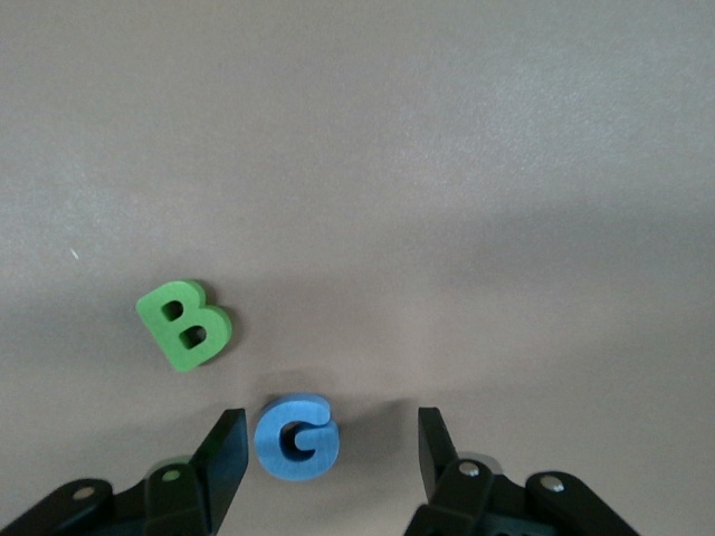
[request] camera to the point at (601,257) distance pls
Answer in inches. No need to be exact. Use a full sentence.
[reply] The distance between the lens and the point at (601,257) is 7 in.
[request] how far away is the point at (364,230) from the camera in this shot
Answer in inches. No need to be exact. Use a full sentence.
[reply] Measured from the camera, the point at (364,230) is 6 in away.
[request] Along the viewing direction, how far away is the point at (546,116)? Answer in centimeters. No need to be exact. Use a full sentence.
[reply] The distance between the lens and the point at (546,116) is 16 cm.
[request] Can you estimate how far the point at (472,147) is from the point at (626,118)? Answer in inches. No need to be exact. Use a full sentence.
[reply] The segment joining the point at (626,118) and the point at (472,147) has a length of 2 in.
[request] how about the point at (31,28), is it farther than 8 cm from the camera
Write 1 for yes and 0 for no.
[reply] 1
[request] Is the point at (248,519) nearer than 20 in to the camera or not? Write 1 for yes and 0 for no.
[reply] 1
